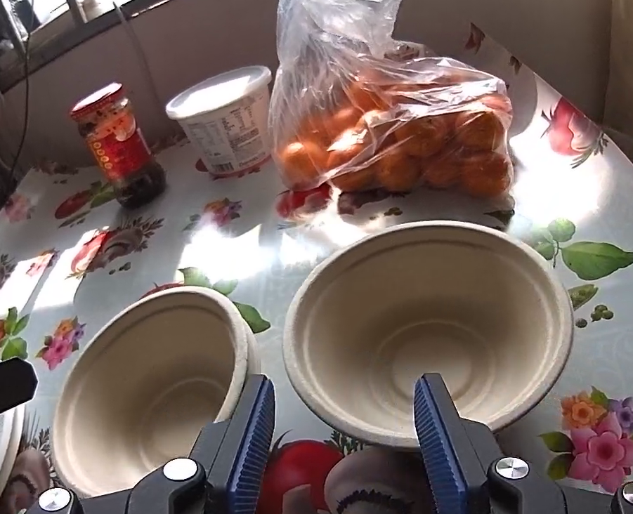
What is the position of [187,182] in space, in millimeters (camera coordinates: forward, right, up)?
(481, -149, 87)

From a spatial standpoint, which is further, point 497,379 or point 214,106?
point 214,106

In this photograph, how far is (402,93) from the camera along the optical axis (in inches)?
13.26

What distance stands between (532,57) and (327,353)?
52.8 centimetres

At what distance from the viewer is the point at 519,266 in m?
0.200

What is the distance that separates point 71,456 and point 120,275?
0.700 feet

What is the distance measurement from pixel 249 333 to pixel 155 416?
0.101 metres

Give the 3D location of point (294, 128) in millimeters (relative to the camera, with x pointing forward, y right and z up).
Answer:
(364, -20, 111)

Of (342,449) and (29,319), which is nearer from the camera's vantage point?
(342,449)

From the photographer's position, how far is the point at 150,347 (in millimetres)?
250

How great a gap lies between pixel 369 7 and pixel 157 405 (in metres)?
0.271

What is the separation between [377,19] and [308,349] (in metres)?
0.186

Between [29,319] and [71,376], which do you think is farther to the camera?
[29,319]

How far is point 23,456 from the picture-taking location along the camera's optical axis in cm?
24.4

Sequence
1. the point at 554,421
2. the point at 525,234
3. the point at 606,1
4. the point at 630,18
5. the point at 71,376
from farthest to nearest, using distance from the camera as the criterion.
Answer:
the point at 606,1 → the point at 630,18 → the point at 525,234 → the point at 71,376 → the point at 554,421

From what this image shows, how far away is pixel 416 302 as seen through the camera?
0.238 meters

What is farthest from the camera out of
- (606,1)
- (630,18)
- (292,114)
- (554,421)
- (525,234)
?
(606,1)

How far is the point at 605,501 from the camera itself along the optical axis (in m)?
0.064

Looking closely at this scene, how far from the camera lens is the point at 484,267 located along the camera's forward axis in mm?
216

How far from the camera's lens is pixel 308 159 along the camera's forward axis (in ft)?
1.182

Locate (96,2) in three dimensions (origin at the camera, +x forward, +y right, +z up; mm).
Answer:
(528, -348, 400)

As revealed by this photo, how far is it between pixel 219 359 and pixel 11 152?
71.4 cm

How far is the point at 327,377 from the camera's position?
0.197m
